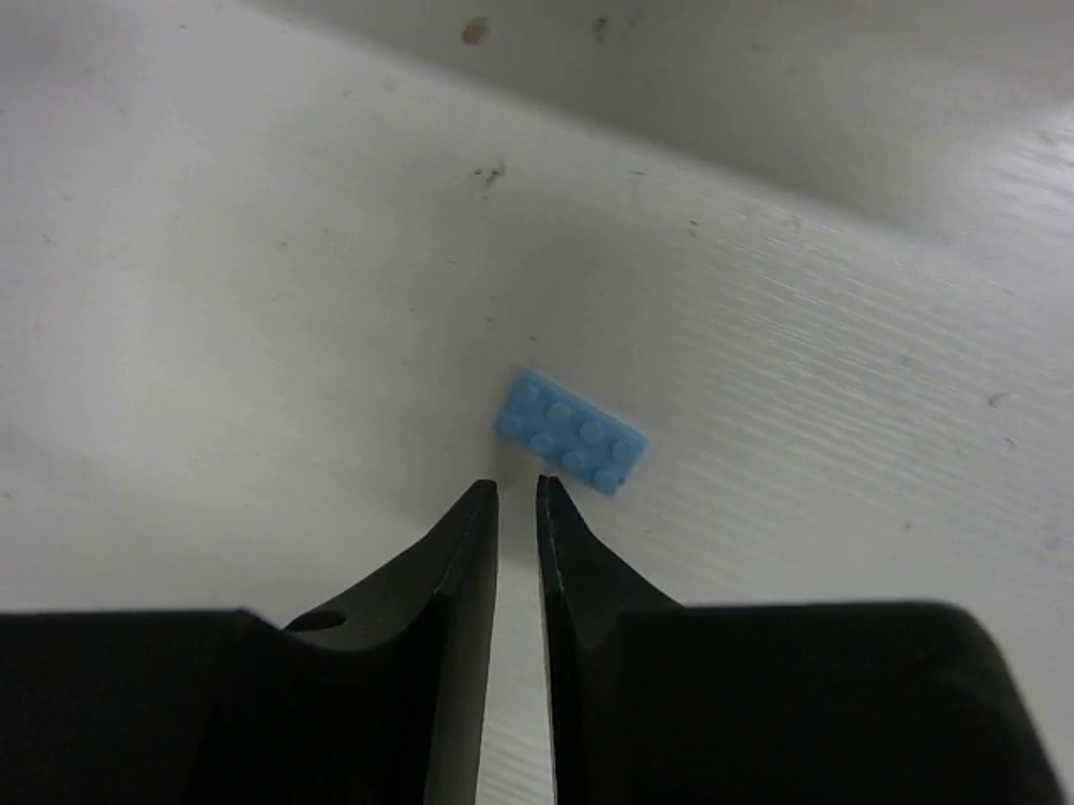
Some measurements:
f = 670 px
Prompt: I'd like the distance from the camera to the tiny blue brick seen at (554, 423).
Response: approximately 5.7 inches

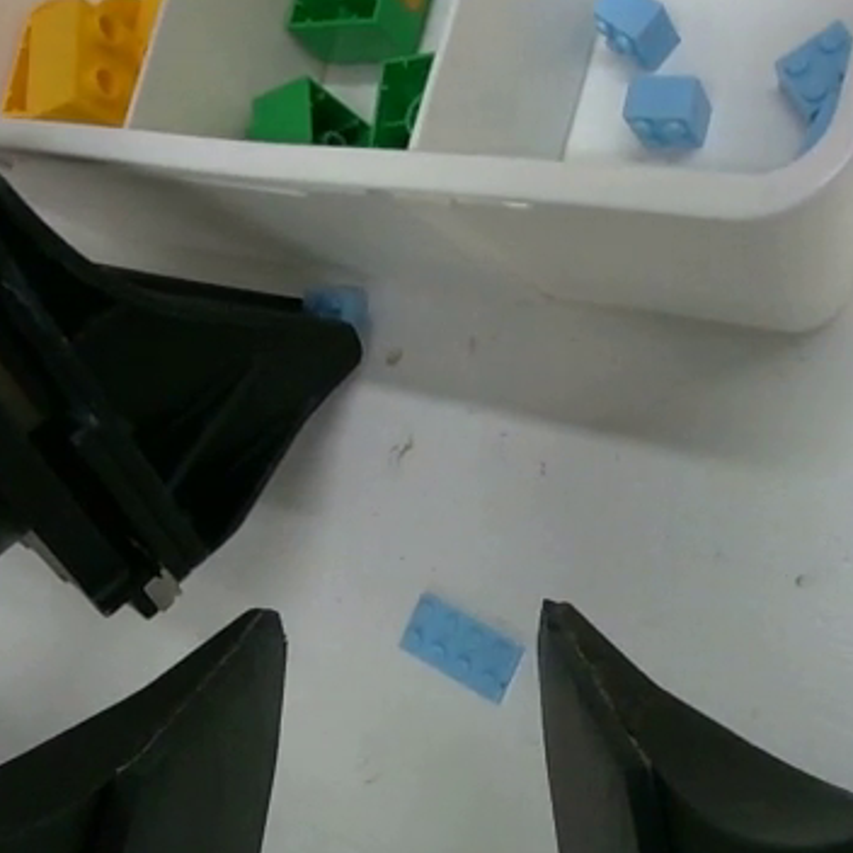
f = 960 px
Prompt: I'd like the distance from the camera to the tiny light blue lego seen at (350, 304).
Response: approximately 10.9 inches

